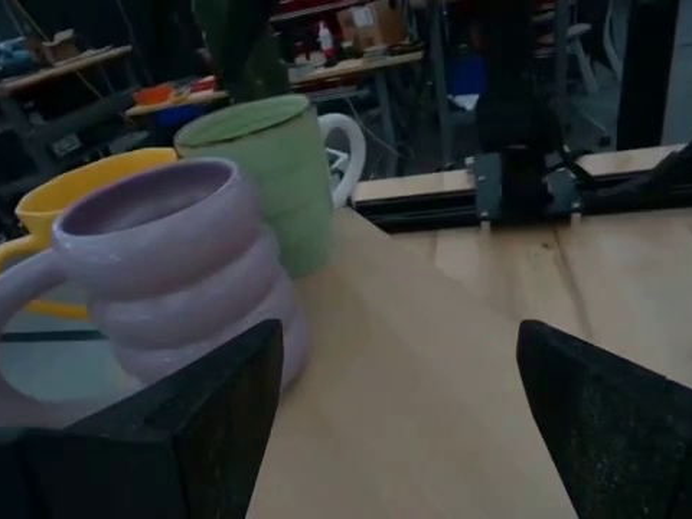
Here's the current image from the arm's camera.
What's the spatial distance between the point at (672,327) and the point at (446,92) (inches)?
91.4
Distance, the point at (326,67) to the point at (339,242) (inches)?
106.8
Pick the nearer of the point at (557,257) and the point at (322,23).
point at (557,257)
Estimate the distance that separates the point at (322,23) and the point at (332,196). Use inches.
115.0
